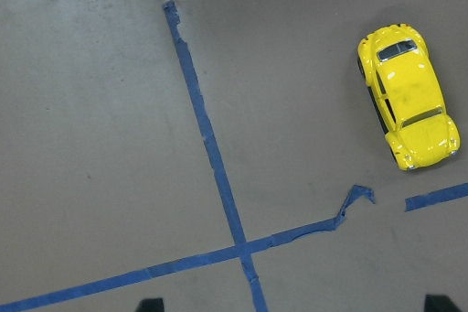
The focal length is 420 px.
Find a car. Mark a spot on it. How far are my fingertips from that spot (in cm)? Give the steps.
Where the fingertips would meet: at (292, 309), depth ≈ 16.0 cm
Car: at (421, 135), depth ≈ 30.2 cm
Ahead = object depth − fingertip depth = 30.2 − 16.0 = 14.2 cm
Right of the fingertips ≈ 10.2 cm
Down from the fingertips ≈ -7.1 cm
Straight-line distance = √(ahead² + right² + down²) = √(14.2² + 10.2² + (-7.1)²) = 18.9 cm
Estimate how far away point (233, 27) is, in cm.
33.5
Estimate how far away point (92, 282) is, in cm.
37.0
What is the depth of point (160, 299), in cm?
36.4
